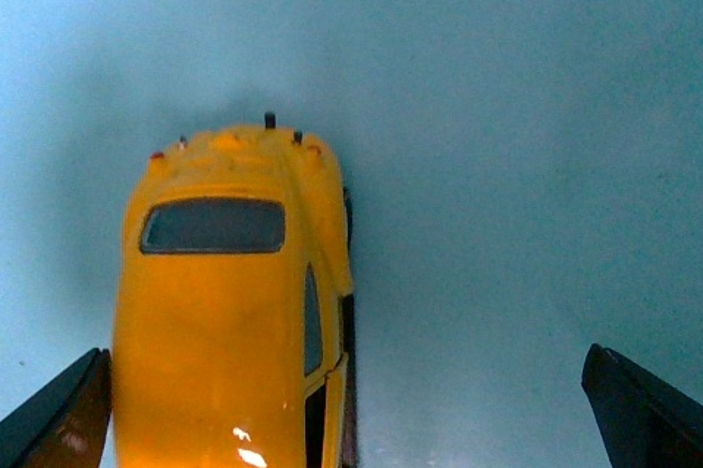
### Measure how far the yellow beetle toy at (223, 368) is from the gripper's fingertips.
about 0.024m

